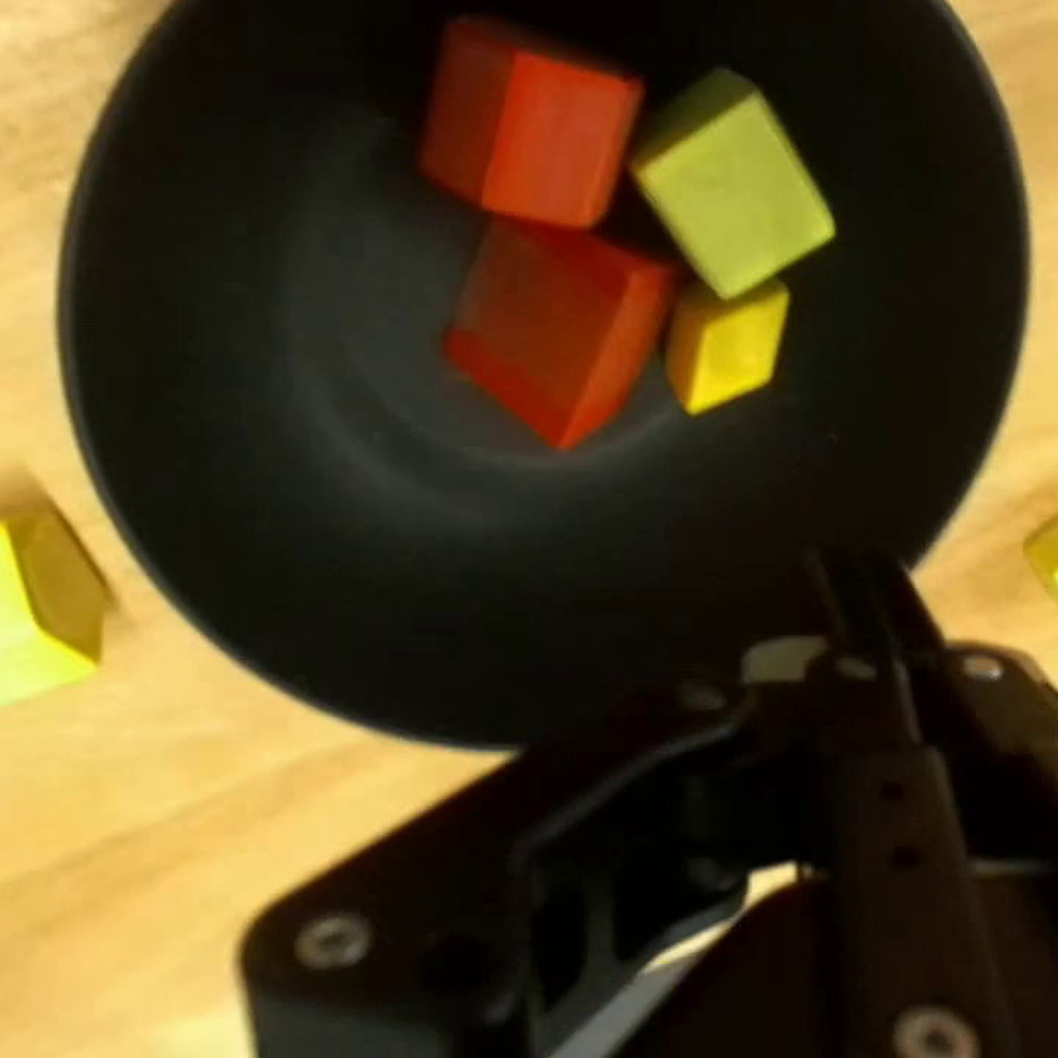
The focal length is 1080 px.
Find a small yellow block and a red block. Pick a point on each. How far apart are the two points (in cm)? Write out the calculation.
Small yellow block: pixel (728, 348), depth ≈ 24.3 cm
Red block: pixel (553, 131), depth ≈ 19.6 cm
Offset across the image ≈ 4.6 cm
Depth offset = 24.3 - 19.6 = 4.7 cm
Total distance = √(offset across the image² + depth offset²) = √(4.6² + 4.7²) = 6.6 cm
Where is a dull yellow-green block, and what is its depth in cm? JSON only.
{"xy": [745, 190], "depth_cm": 21.3}
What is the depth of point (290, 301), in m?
0.229
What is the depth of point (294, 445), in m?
0.232
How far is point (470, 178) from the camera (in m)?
0.200
